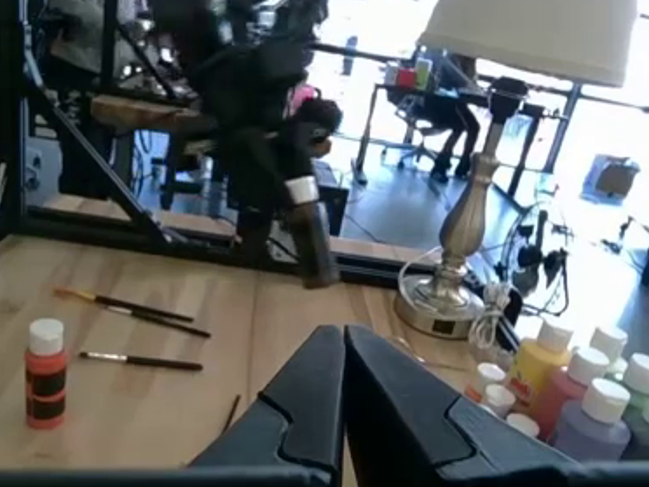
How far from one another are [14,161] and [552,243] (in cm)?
301.5

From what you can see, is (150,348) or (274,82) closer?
(274,82)

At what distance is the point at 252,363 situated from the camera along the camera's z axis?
64.2 cm

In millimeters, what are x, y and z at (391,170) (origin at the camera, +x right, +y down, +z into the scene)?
(556, -611, 4807)

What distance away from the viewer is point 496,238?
11.498 ft

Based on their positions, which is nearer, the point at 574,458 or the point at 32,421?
the point at 574,458

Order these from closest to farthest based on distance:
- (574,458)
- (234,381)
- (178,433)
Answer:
1. (574,458)
2. (178,433)
3. (234,381)

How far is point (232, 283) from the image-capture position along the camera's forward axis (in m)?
0.813

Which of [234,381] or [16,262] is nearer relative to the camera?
[234,381]

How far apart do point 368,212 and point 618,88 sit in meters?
3.005

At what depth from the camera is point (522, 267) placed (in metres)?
2.850

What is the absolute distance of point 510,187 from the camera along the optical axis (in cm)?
472.8

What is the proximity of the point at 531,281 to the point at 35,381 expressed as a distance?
270.6 centimetres

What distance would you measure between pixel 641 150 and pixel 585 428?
15.581ft

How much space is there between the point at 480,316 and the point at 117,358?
47.2 cm

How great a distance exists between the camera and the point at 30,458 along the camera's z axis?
45.4cm

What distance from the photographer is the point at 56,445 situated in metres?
0.472

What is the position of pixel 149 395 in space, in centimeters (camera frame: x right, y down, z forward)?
(-17.6, 15.2, 55.6)

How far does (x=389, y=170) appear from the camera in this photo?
4.795 m

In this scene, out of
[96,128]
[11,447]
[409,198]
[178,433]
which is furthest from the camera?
[409,198]

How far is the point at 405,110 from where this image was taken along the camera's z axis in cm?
427.2

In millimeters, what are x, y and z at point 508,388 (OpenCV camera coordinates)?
(167, 132, 521)

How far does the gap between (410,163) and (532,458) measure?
15.381ft
